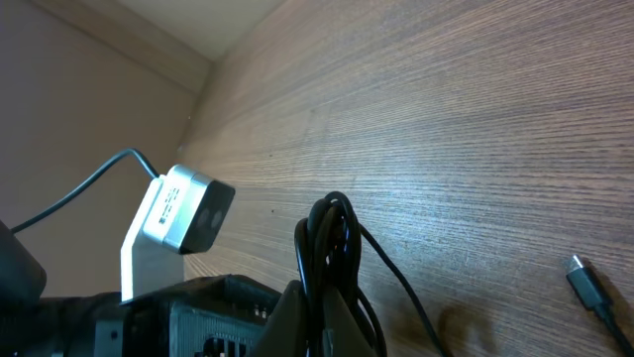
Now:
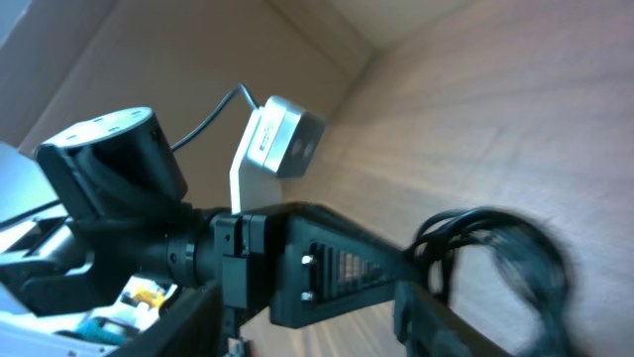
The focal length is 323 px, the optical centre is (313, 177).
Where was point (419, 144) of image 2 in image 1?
[256, 141]
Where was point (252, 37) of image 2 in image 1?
[61, 66]
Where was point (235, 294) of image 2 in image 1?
out of view
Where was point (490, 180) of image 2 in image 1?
[312, 158]
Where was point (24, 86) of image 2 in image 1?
out of view
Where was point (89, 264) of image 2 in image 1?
moved
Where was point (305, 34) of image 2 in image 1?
[129, 55]
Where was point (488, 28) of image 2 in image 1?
[293, 23]
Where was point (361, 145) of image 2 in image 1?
[210, 157]
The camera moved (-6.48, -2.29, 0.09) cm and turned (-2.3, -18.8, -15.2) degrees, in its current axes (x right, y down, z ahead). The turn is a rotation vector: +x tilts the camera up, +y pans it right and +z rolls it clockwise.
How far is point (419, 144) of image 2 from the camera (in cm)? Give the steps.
In image 1: (256, 141)
Lens distortion: small
With the camera's turn undone = (256, 141) rotated by (2.3, 18.8, 15.2) degrees = (375, 128)
Parallax in x = 375 - 419 = -44 px
Pixels from centre = 375 - 313 = 62 px
Depth = (focal length * move right - pixels from centre * move ahead) / parallax = (323 * (-6.48) - 62 * 0.09) / (-44) = (-2093.04 - 5.58) / (-44) = -2098.62 / (-44) = 47.7 cm
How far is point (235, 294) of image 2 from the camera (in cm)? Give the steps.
In image 1: out of view, so can't triangulate
Estimated depth ~ 16.4 cm
